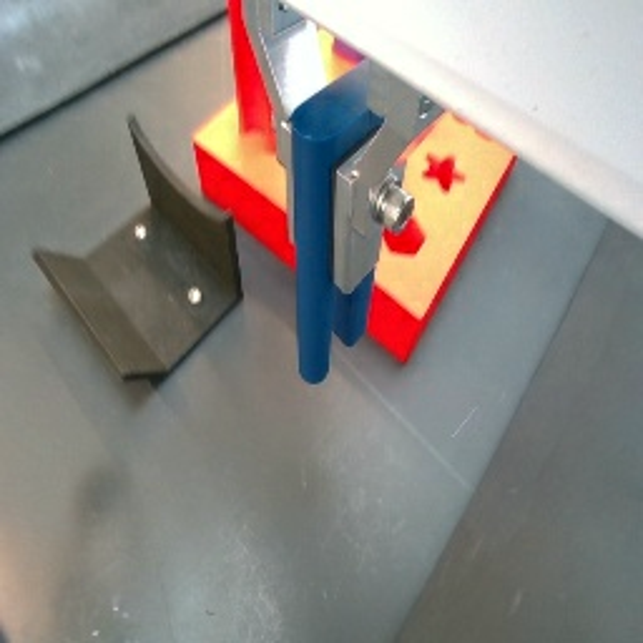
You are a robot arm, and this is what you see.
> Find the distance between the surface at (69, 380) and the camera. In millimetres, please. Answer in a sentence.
Along the camera's viewing axis, the surface at (69, 380) is 294 mm out.
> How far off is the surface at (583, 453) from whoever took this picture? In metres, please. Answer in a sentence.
The camera sees the surface at (583, 453) at a depth of 0.24 m.
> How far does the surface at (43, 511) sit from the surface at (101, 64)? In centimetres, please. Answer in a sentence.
The surface at (101, 64) and the surface at (43, 511) are 37 cm apart.
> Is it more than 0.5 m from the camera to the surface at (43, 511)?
no
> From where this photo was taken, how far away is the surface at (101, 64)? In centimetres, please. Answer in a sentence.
The camera is separated from the surface at (101, 64) by 45 cm.
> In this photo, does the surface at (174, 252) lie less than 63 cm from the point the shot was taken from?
yes
